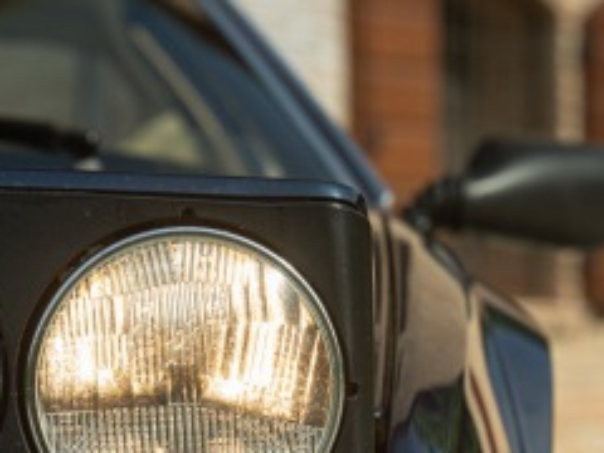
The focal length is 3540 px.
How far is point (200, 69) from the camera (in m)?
2.497
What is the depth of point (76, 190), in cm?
157.7
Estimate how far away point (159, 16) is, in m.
2.536
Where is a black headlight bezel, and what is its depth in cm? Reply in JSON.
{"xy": [16, 295], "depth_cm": 157.9}
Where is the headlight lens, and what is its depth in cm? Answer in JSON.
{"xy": [187, 383], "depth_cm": 158.3}
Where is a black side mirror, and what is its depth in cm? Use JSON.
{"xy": [532, 195], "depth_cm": 239.5}
